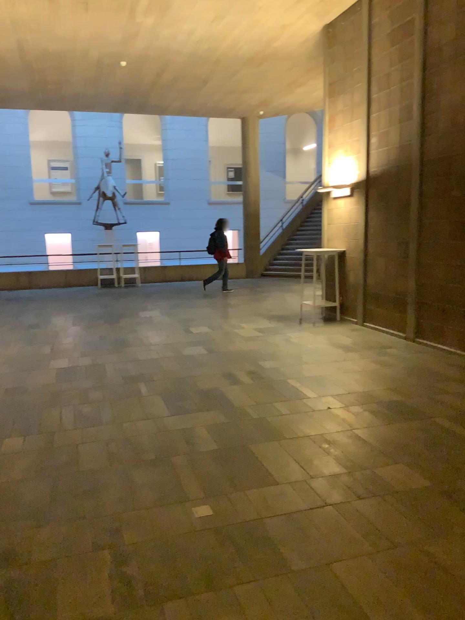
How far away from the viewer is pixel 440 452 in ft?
11.2

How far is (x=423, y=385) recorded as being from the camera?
15.8 ft

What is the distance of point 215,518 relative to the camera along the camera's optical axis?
2730 mm

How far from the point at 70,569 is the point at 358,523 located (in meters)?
1.43

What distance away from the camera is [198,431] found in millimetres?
3912

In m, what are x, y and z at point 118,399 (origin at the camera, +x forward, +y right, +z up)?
(4.62, -1.01, -0.87)

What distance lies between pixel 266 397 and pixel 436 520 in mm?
2155

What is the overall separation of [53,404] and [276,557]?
9.03ft

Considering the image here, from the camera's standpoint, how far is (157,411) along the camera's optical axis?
4332mm

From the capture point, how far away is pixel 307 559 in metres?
2.38

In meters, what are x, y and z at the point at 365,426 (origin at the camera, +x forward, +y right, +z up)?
(3.92, 1.03, -0.94)

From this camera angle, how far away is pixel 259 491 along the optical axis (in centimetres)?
300

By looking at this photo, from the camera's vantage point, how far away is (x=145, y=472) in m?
3.26

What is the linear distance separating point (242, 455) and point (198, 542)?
0.99 metres

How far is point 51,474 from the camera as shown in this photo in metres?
3.25

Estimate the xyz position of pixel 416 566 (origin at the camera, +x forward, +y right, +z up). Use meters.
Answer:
(2.31, 0.83, -1.19)
